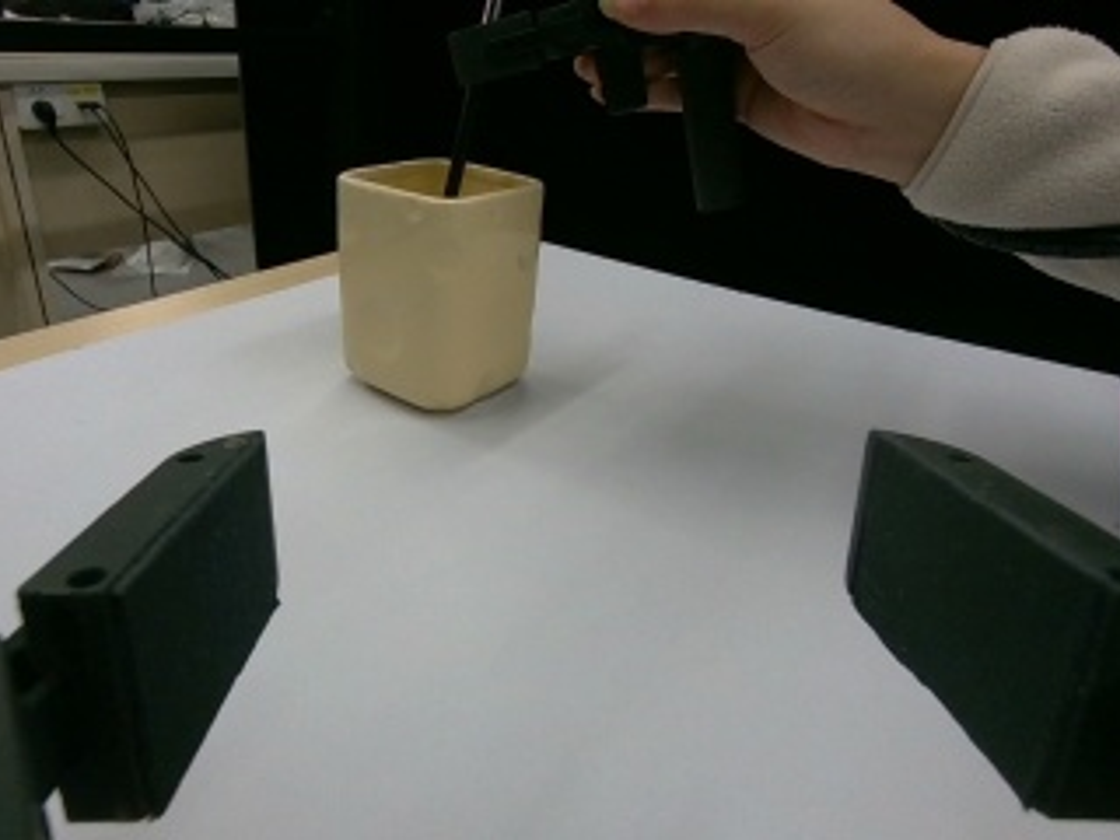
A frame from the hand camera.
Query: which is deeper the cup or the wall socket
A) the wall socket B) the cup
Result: A) the wall socket
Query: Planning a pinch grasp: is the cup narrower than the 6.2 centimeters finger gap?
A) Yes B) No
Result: B) No
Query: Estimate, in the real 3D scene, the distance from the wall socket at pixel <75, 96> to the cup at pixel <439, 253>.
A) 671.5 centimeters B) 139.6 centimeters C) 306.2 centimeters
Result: B) 139.6 centimeters
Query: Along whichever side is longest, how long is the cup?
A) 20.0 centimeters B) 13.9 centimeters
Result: B) 13.9 centimeters
